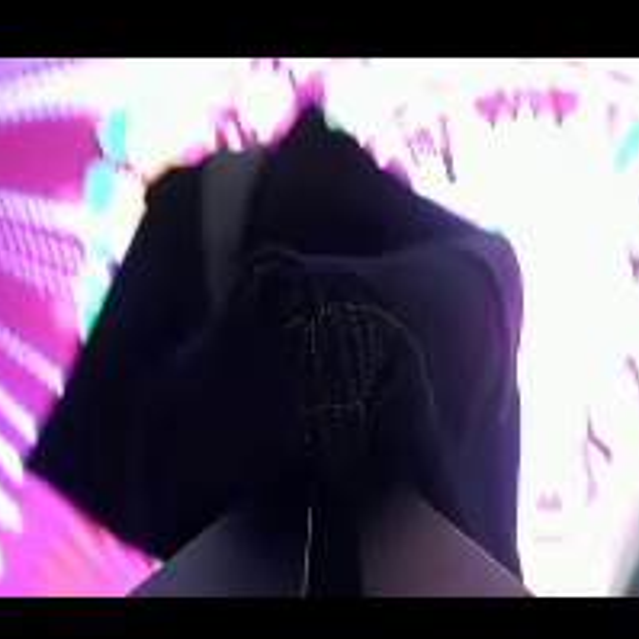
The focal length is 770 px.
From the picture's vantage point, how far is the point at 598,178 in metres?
0.489

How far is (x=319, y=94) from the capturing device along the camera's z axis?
505 millimetres

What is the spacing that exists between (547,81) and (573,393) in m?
0.197

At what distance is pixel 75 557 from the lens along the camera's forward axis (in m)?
0.506

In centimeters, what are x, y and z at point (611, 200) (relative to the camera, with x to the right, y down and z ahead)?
(18.3, -7.4, 48.8)

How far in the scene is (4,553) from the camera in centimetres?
51.0

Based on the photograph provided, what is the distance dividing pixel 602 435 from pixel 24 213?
406 mm

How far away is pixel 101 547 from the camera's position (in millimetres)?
504

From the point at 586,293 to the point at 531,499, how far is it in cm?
13.3

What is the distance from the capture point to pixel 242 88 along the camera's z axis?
1.668 feet

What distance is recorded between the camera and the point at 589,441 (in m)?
0.482

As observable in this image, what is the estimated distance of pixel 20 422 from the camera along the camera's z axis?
0.515 m

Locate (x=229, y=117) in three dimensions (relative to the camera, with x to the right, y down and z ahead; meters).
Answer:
(-0.059, -0.133, 0.510)

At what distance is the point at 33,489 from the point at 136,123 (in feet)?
0.834

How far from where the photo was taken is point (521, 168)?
0.494 m

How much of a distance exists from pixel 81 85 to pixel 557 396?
374 millimetres

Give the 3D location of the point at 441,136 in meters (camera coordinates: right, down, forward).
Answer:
(0.078, -0.117, 0.497)

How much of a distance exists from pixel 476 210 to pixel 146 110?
22.6 centimetres
